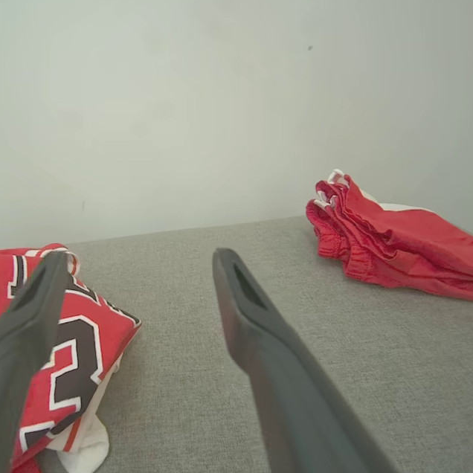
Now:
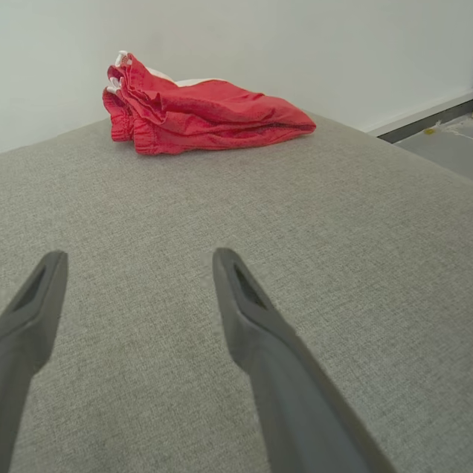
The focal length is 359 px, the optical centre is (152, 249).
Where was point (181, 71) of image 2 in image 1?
[364, 181]
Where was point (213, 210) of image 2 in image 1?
[444, 369]
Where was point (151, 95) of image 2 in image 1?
[377, 227]
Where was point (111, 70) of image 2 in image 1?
[321, 184]
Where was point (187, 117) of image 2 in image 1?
[414, 258]
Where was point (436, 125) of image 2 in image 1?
out of view
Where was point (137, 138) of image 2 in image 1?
[353, 264]
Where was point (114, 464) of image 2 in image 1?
out of view
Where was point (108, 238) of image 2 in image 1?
[326, 367]
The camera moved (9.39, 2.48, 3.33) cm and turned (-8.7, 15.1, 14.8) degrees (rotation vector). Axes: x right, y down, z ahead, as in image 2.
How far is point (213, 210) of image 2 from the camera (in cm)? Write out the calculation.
Same point in image 1: (444, 369)
Lens distortion: too large to triangulate
Depth ≈ 24.8 cm
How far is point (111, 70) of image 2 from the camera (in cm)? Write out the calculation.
Same point in image 1: (321, 184)
Lens distortion: small
Without the rotation = (321, 184) rotated by (8.7, -15.1, -14.8) degrees = (194, 105)
Disparity in x = 194 - 111 = 83 px
Pixels from centre = 194 - 152 = 42 px
Depth = (focal length * move right - pixels from centre * move ahead) / disparity = (359 * 9.39 - 42 * 3.33) / 83 = (3371.01 - 139.86) / 83 = 3231.15 / 83 = 38.9 cm
